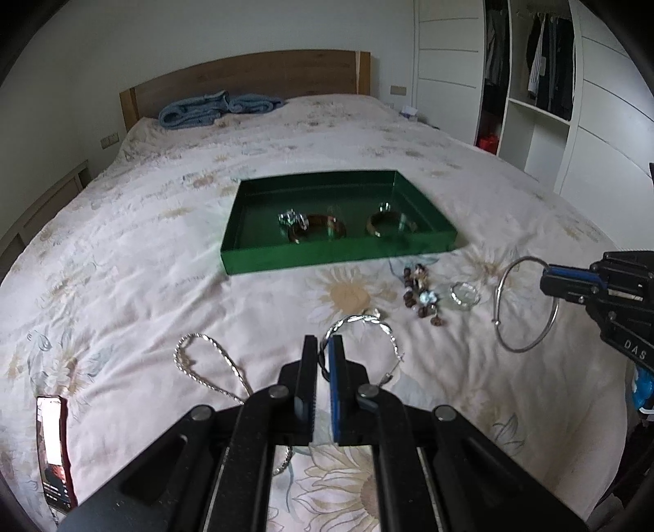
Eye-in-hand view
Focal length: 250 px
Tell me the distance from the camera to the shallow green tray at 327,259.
~29.0 centimetres.

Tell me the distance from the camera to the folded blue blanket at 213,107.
~108.9 centimetres.

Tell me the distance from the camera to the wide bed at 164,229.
~36.6 centimetres.

